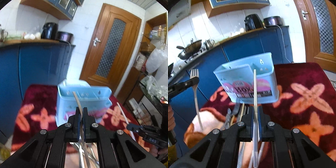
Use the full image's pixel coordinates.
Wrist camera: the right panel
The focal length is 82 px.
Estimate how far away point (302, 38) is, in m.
1.057
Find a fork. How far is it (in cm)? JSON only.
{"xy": [195, 93], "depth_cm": 17.0}
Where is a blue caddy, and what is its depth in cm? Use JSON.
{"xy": [246, 81], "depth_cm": 22.4}
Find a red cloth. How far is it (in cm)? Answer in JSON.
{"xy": [307, 101], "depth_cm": 20.8}
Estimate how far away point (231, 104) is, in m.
0.308
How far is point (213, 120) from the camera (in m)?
0.254
